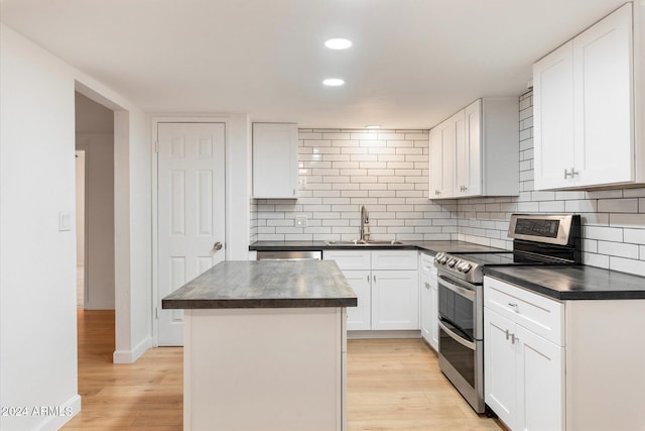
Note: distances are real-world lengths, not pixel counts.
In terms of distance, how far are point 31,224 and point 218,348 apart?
1.33m

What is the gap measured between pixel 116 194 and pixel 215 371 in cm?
241

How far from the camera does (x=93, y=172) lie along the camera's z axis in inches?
223

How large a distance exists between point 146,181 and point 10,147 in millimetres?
1875

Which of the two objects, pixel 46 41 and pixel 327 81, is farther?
pixel 327 81

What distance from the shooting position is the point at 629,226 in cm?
233

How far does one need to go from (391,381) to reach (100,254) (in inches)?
166

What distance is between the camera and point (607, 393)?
6.13 ft

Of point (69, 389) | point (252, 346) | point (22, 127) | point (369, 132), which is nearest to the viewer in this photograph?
point (252, 346)

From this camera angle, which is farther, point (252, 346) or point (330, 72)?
point (330, 72)

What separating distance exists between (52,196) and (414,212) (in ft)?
11.7

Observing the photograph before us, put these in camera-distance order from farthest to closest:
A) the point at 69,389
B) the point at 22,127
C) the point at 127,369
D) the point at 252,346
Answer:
the point at 127,369 → the point at 69,389 → the point at 22,127 → the point at 252,346

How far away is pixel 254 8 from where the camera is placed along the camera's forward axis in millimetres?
1975

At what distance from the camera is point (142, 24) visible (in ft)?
7.03

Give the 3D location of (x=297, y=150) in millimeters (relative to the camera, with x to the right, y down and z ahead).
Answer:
(-267, -697, 4645)

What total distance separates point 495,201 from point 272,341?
2793 mm

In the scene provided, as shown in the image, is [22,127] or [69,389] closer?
[22,127]

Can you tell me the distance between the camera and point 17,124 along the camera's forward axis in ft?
7.29

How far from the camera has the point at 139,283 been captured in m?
3.89

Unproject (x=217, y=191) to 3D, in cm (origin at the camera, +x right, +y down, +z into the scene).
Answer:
(-100, -23, 410)

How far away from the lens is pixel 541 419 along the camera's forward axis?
2025 millimetres

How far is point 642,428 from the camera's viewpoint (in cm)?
186

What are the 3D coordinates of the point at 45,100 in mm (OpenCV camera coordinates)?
(-1593, -662, 2477)
